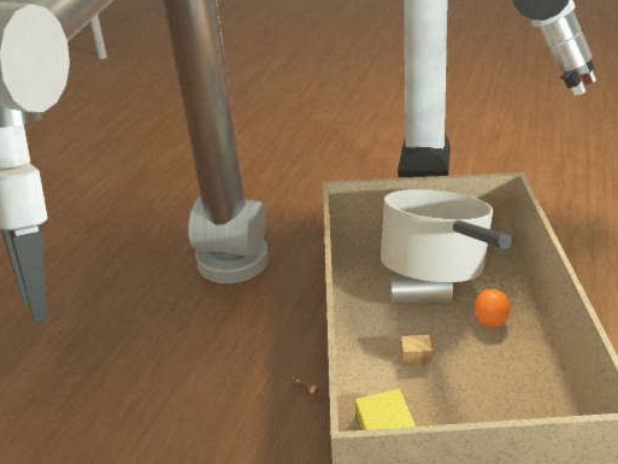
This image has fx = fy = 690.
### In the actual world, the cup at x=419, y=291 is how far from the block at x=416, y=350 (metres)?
The distance is about 0.13 m.

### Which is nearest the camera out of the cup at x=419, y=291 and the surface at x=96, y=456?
The surface at x=96, y=456, it seems.

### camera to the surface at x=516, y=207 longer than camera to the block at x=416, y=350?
Yes.

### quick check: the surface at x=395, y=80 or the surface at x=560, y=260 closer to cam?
The nearer one is the surface at x=560, y=260.

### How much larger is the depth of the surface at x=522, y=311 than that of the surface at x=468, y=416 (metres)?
Roughly 0.18 m farther from the camera.

